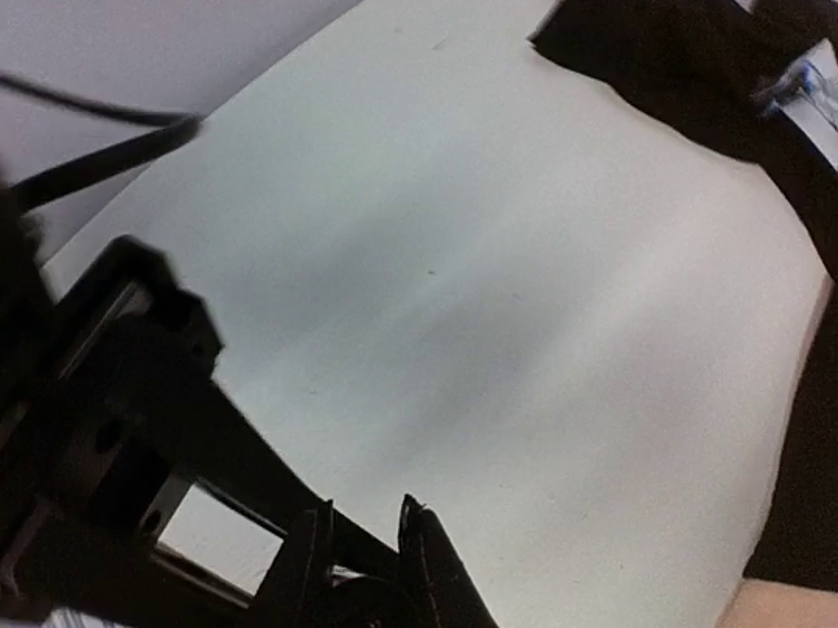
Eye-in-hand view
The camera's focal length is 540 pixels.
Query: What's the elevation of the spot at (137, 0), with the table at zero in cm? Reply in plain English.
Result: Measured up from the table, the spot at (137, 0) is at 15.4 cm.
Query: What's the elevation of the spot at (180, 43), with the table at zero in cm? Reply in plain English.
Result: Measured up from the table, the spot at (180, 43) is at 8.4 cm.
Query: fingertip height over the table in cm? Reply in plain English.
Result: The fingertips are 22.3 cm off the table.
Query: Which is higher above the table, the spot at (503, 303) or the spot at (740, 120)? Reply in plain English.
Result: The one that's higher is the spot at (740, 120).
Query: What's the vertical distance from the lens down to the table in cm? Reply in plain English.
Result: The camera is 32.5 cm above the table.
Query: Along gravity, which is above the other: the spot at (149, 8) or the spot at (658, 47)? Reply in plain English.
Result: The one that's higher is the spot at (149, 8).
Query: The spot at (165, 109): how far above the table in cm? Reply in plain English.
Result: Relative to the table, the height of the spot at (165, 109) is 3.1 cm.
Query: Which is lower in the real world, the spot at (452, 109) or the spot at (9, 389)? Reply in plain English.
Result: The one that's lower is the spot at (452, 109).
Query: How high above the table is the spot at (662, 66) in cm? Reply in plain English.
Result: Relative to the table, the height of the spot at (662, 66) is 2.6 cm.
